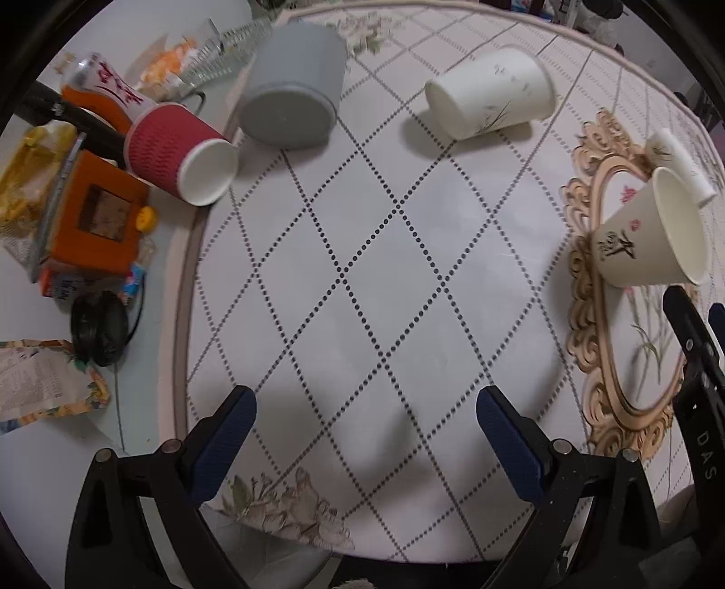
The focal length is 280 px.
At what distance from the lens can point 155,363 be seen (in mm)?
219

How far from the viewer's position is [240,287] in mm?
203

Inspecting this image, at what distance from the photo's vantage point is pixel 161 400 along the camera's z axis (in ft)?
0.687

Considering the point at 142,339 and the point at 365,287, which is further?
the point at 142,339

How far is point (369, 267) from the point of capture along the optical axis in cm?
18.8

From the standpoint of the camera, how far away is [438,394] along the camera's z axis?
0.172 meters

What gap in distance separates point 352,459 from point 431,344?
3.87 inches

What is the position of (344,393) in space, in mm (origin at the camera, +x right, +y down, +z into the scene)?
(-13, 58, 182)

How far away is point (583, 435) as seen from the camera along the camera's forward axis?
0.148m

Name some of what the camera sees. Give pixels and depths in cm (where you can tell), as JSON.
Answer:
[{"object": "standing paper cup", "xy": [653, 231]}, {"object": "tabletop", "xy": [385, 254], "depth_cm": 18.7}]

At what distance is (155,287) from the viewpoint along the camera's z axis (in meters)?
0.227

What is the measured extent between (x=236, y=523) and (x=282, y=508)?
0.067 m

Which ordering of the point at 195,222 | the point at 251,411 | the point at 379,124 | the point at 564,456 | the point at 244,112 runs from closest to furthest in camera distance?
the point at 564,456 < the point at 251,411 < the point at 244,112 < the point at 379,124 < the point at 195,222

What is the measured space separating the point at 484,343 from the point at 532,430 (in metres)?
0.100

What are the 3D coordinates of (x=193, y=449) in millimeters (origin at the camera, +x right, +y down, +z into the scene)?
(-52, 44, 66)

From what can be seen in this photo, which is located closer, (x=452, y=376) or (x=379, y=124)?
(x=452, y=376)

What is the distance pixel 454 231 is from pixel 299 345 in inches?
5.29

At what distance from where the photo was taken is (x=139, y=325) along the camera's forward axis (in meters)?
0.229
